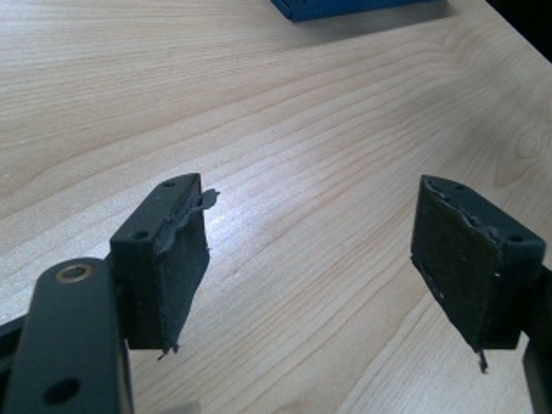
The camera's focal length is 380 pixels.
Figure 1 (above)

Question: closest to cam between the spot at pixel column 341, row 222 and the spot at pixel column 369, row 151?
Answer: the spot at pixel column 341, row 222

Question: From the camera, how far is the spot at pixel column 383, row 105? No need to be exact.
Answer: ~26 centimetres

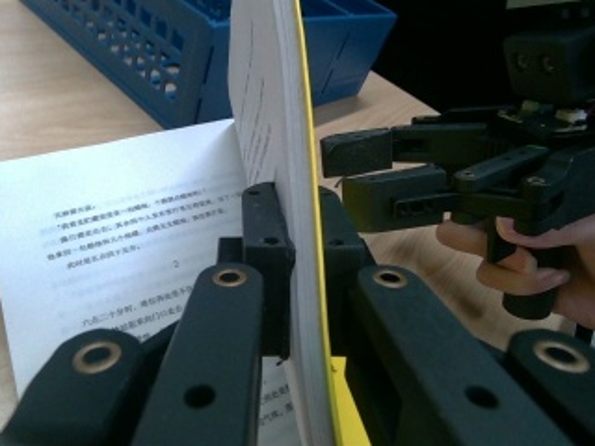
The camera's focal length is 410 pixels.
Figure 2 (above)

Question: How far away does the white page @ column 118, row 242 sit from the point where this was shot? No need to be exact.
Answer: ~18 centimetres

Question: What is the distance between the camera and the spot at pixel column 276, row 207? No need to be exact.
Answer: ~10 centimetres

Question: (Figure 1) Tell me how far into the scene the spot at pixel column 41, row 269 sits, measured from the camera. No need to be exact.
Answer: ~13 centimetres

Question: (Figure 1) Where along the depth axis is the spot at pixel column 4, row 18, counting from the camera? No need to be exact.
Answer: ~18 centimetres

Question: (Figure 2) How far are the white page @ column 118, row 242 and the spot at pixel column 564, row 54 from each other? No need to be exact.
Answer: ~20 centimetres

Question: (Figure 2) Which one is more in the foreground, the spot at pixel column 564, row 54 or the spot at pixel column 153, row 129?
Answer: the spot at pixel column 564, row 54

